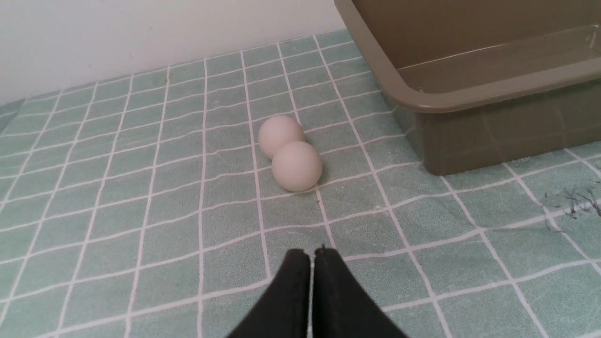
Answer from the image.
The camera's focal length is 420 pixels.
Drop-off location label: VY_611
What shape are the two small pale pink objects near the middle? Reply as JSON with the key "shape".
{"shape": "sphere"}
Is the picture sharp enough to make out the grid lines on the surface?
Yes, they are clear
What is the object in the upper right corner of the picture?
It is a brown open bin.
Which sits further from the lens, the spot at [201, 48] or the bin at [469, 97]?
the spot at [201, 48]
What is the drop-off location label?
VY_611
